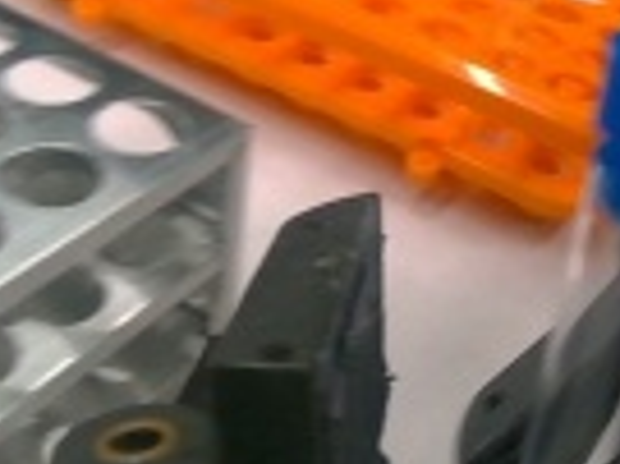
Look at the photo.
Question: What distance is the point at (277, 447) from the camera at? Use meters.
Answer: about 0.079m

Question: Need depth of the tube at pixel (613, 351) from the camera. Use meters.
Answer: about 0.133m

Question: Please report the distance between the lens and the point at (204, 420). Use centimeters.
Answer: about 7.8cm

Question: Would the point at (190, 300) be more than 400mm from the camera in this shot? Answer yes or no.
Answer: no

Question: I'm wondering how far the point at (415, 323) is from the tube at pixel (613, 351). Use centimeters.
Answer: about 14.8cm

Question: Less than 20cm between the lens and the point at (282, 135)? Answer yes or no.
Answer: no

